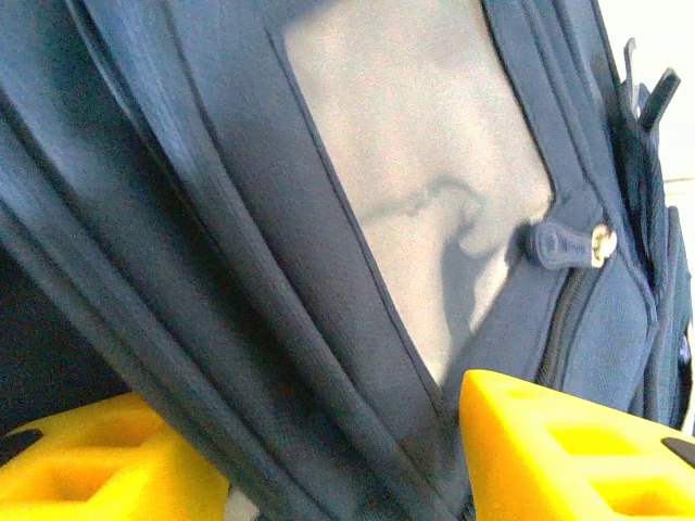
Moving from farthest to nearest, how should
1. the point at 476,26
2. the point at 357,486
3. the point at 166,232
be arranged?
the point at 476,26
the point at 357,486
the point at 166,232

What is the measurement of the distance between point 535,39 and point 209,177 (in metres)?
0.150

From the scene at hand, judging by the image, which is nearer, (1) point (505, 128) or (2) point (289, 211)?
(2) point (289, 211)

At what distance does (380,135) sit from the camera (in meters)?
0.107

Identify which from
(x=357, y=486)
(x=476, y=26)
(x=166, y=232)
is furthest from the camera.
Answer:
(x=476, y=26)

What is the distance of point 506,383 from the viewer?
8.2 centimetres

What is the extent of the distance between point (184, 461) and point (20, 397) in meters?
0.028

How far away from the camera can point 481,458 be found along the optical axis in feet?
0.264

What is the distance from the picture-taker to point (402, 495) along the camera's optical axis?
8.6 cm

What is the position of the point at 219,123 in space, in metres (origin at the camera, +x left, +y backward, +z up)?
(0.020, -0.066, 0.021)

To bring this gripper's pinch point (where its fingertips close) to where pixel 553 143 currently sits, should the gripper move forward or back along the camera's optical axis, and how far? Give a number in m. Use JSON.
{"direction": "forward", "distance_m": 0.069}

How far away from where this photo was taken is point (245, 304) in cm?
6.7

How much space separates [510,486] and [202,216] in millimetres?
64

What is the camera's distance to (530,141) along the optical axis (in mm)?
157

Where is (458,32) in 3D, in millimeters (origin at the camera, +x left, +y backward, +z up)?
(-35, -132, 71)

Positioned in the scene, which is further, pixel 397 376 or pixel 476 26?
pixel 476 26

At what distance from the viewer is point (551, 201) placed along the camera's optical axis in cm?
16.5

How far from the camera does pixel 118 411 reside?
0.070m

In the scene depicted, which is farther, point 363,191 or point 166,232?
point 363,191

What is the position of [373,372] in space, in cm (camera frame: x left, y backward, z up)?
(-0.5, -8.3, -2.2)

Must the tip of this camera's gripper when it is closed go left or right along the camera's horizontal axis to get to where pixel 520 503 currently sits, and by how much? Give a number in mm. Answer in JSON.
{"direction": "right", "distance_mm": 25}

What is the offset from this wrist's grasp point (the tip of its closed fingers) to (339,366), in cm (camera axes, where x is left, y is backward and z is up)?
(0.2, 1.9, 1.0)

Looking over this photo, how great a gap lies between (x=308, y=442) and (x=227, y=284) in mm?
31

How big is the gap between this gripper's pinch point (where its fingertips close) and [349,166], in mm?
51

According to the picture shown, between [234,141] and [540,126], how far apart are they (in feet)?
0.438

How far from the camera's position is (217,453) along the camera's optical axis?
0.064 metres
